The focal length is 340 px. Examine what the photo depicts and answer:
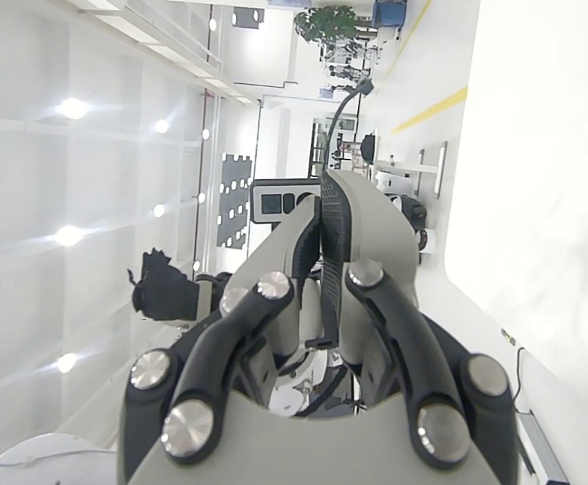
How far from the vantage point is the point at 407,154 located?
12.096 feet

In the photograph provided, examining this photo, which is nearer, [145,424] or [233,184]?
[145,424]

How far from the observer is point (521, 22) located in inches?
15.92

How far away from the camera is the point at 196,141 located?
7.565 metres

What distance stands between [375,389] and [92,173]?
6217 millimetres

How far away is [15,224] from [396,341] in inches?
218.88

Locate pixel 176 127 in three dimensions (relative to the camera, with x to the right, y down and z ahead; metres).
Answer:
(-2.461, -2.488, 6.937)

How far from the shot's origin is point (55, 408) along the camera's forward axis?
17.952ft

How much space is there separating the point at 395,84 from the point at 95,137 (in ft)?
15.399

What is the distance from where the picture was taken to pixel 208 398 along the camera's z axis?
0.069m

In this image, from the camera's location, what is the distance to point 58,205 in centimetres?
484.8

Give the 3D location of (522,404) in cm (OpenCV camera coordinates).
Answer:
(96.8, 66.4, 145.3)

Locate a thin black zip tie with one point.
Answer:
(351, 94)

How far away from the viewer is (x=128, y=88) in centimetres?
564.1

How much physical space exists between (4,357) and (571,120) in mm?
5952

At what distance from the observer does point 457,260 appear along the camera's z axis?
584 mm

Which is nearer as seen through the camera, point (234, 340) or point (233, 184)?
point (234, 340)
